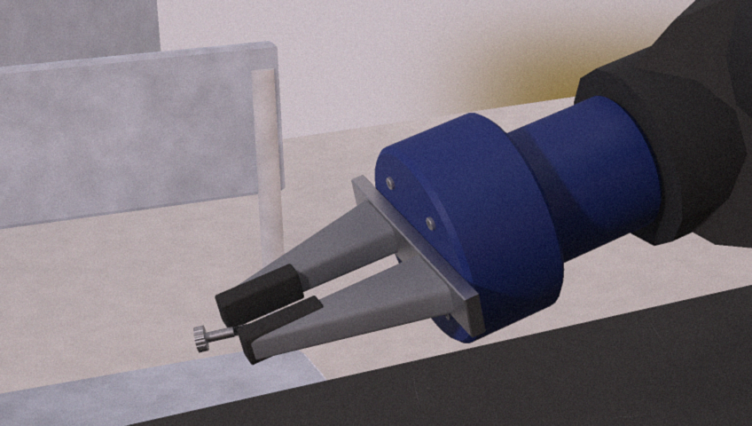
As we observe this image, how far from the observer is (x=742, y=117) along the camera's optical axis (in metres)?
0.517

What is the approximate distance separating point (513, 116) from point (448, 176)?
175.08 inches

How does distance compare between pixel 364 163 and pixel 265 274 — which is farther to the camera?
pixel 364 163

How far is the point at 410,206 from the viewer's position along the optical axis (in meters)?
0.514

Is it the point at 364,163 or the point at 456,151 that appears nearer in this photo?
the point at 456,151

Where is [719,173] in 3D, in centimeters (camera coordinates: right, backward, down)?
(13.1, -51.9, -1.5)

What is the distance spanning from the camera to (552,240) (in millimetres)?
494

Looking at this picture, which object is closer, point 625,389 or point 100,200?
point 625,389

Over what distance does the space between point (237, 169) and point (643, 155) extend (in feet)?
3.776

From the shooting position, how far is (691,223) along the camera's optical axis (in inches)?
20.87

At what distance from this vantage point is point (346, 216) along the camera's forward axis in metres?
0.537

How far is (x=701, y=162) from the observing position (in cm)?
51.4

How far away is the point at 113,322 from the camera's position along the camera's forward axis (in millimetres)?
3091

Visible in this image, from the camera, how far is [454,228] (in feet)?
1.584

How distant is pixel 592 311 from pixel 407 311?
2618 mm

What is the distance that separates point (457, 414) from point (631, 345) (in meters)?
0.155

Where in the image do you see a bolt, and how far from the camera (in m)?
(212, 336), 0.498 m

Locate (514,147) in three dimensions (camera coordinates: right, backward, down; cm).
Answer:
(5.1, -49.8, -2.4)
